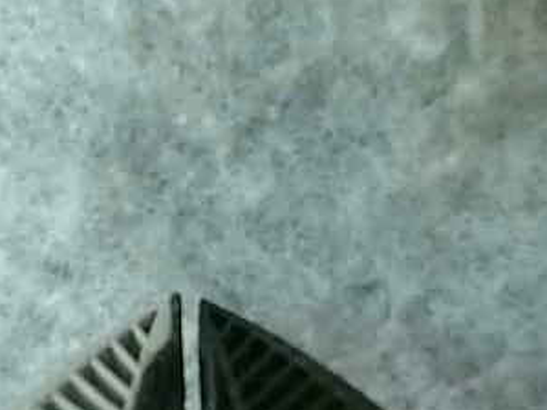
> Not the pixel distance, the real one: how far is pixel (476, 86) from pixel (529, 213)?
2.1 centimeters
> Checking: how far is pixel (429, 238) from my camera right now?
12.7 centimeters
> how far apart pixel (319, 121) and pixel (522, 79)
3.0 centimeters
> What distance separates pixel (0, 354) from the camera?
13.4 centimeters
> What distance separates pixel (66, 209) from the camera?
12.8 centimeters
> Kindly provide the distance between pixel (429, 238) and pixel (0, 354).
7.1 centimeters
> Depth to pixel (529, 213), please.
12.5 centimeters
